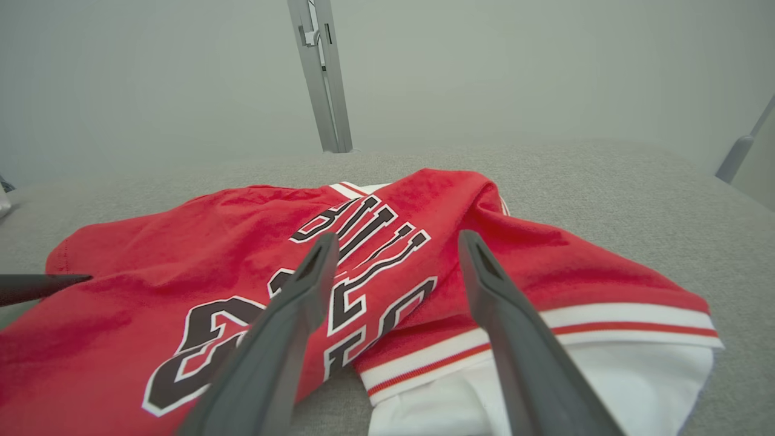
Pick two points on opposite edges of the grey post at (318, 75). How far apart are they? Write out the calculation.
Real size ≈ 7.7 cm
Opposite edges: (305, 78), (340, 71)
Size in the image = √((340 − 305)² + (78 − 71)²) = 36 px
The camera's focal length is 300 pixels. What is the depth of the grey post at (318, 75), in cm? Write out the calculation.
Depth = focal length × real size ÷ size in the image = 300 × 7.7 ÷ 36 = 64.2 cm
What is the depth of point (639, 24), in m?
0.56
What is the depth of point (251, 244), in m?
0.23
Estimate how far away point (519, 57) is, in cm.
60.0
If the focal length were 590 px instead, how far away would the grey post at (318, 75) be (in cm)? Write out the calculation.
Depth = focal length × real size ÷ size in the image = 590 × 7.7 ÷ 36 = 126.2 cm
